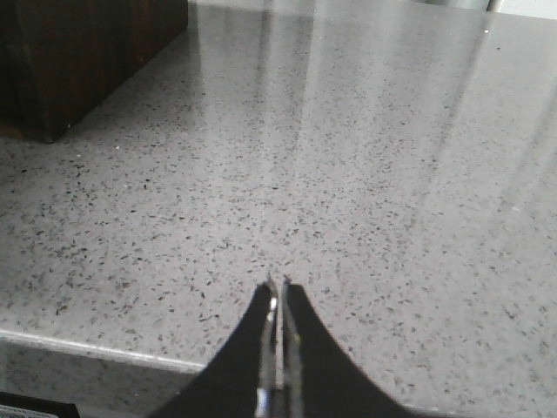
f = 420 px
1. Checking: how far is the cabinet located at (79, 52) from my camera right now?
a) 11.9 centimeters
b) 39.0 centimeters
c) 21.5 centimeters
c) 21.5 centimeters
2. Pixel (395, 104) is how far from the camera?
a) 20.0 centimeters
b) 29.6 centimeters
b) 29.6 centimeters
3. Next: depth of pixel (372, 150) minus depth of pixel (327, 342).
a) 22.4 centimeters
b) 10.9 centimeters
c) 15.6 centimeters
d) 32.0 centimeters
c) 15.6 centimeters
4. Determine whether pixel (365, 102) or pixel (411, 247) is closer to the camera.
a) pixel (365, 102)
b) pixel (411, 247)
b) pixel (411, 247)
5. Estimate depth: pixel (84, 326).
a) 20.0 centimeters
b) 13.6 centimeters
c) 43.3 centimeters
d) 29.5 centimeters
b) 13.6 centimeters
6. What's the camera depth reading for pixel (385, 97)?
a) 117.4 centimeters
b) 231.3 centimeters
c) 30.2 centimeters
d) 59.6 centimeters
c) 30.2 centimeters
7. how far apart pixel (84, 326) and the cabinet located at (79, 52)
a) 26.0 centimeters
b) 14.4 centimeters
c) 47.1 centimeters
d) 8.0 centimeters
b) 14.4 centimeters
